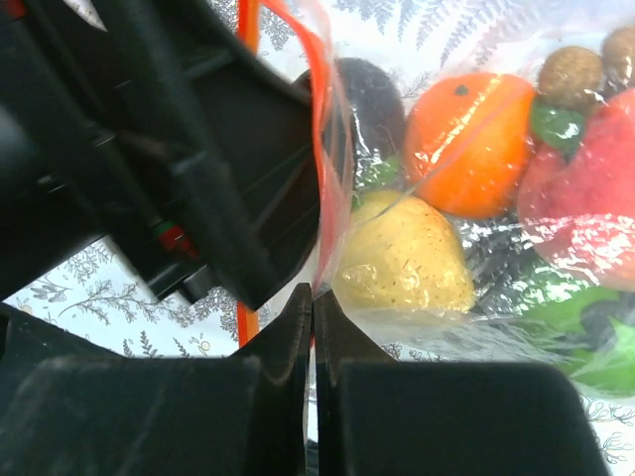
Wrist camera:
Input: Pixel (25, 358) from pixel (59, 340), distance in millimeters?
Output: About 44 mm.
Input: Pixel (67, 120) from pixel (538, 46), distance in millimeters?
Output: About 253 mm.
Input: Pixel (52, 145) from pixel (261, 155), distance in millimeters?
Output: About 51 mm.
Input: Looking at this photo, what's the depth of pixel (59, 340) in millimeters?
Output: Roughly 336 mm.
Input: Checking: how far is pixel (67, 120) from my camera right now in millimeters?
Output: That's 81 mm.
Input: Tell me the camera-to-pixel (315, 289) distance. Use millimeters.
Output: Around 135 mm.
